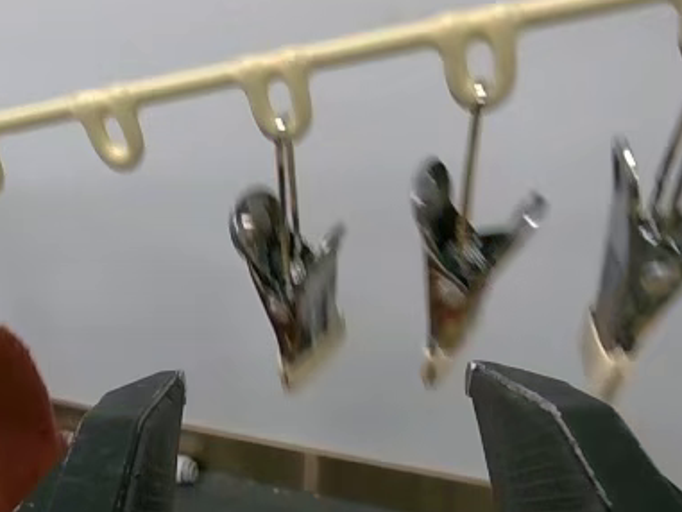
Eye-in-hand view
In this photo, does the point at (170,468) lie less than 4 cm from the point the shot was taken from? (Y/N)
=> N
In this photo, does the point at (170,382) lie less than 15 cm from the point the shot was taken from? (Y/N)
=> Y
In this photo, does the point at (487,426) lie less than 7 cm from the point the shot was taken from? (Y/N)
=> N
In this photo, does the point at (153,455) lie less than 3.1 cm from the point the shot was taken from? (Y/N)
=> N
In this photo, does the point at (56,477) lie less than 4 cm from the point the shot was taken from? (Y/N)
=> N
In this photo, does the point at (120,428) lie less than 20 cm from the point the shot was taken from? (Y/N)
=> Y
